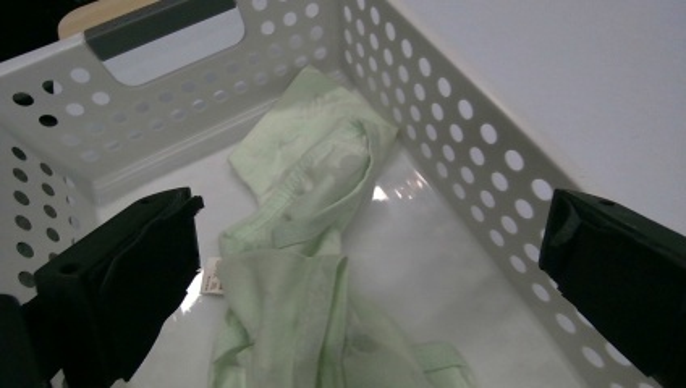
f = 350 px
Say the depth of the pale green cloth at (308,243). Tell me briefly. Roughly 16.5 cm.
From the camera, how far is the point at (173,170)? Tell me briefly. 23.3 cm, roughly.
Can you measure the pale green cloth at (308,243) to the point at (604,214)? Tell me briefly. It's about 11.8 cm.
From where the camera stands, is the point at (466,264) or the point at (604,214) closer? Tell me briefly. Closer: the point at (604,214)
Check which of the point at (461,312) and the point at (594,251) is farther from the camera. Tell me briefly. The point at (461,312) sits farther back.
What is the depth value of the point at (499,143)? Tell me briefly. Estimated at 13.9 cm.
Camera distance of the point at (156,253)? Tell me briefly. About 7.4 cm from the camera.
